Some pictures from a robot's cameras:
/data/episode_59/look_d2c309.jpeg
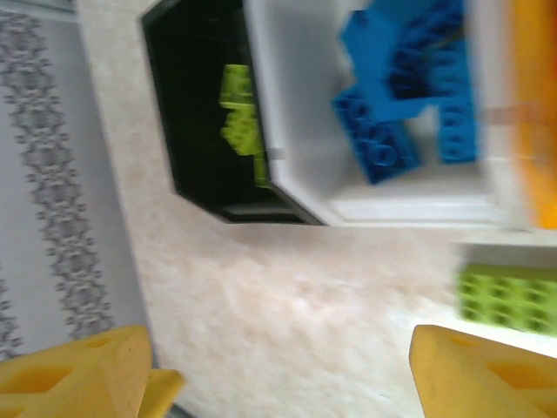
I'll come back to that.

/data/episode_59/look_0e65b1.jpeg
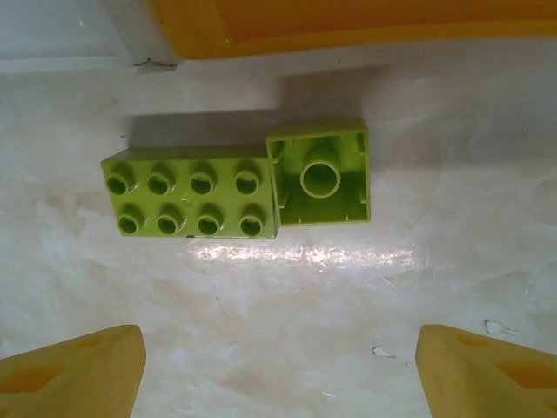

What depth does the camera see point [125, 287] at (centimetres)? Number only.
17.5
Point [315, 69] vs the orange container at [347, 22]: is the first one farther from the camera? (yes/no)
Yes.
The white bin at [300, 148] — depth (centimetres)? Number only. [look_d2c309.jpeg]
20.7
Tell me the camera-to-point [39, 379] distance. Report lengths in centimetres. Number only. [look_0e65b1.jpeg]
7.0
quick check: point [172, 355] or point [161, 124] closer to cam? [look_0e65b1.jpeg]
point [161, 124]
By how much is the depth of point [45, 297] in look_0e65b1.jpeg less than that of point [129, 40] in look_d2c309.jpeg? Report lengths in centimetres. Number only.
24.6
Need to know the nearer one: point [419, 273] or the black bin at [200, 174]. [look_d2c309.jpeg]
point [419, 273]
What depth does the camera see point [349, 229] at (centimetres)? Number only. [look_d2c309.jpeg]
27.4
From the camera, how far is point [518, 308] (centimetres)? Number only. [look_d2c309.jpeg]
18.7
